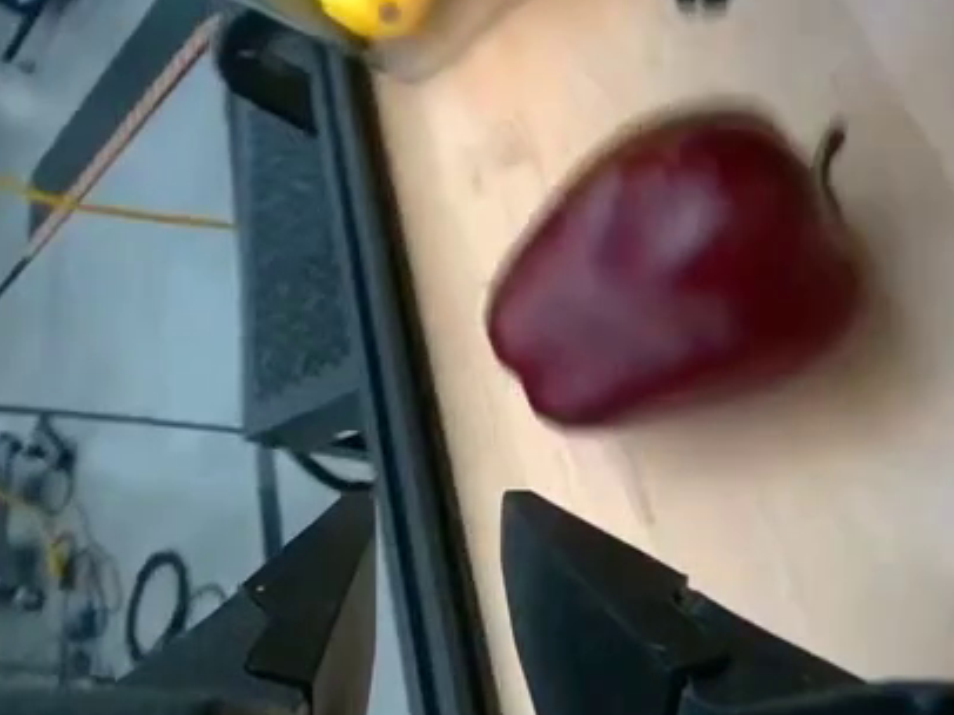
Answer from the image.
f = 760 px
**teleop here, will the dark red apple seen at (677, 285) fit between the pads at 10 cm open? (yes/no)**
yes

